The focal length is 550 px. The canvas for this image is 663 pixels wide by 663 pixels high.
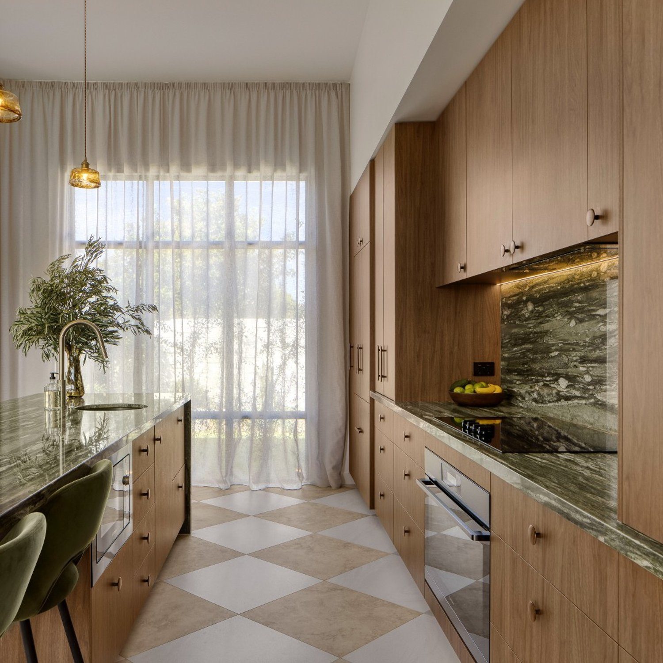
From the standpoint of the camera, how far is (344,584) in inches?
107

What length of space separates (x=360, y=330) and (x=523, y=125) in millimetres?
2282

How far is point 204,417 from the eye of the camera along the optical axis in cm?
453

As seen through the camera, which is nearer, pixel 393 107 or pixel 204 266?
pixel 393 107

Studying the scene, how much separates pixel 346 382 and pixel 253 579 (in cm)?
202

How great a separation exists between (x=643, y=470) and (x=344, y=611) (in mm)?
1810

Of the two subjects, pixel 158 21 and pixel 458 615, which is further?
pixel 158 21

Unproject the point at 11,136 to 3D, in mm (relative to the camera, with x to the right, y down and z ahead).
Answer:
(-2599, -1582, 4488)

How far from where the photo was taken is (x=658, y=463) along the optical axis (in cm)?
97

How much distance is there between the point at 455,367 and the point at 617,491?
1976mm

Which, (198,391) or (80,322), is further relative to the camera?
(198,391)

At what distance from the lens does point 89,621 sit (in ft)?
5.38

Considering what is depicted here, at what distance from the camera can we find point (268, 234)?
179 inches

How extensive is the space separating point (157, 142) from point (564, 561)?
433cm

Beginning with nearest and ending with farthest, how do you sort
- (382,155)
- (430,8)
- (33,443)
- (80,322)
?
(33,443), (430,8), (80,322), (382,155)

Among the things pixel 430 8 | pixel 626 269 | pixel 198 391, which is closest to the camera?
pixel 626 269

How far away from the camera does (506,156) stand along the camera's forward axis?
2100 mm

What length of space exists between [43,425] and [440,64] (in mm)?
2198

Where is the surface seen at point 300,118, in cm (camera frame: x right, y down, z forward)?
(-25, -176, 458)

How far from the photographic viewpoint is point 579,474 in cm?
143

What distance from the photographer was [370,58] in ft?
11.5

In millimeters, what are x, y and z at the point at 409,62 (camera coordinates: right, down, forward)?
(356, -1219, 2504)

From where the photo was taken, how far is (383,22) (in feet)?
10.0
